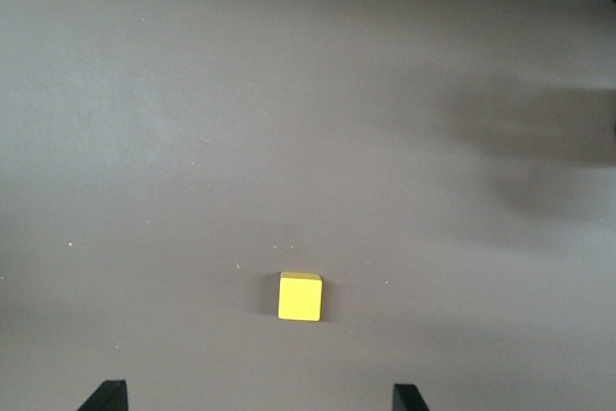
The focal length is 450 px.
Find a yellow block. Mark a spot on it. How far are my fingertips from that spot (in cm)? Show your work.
Where the fingertips would meet: at (264, 395), depth ~ 16.4 cm
Yellow block: at (300, 290), depth ~ 54.1 cm
Forward = object depth - fingertip depth = 54.1 - 16.4 = 37.7 cm
Right of the fingertips ~ 1.8 cm
Down from the fingertips ~ 1.1 cm
Distance = sqrt(forward**2 + right**2 + down**2) = sqrt(37.7**2 + 1.8**2 + 1.1**2) = 37.8 cm
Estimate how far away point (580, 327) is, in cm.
58.9
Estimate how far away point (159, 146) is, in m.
0.579
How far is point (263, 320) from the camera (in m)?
0.593
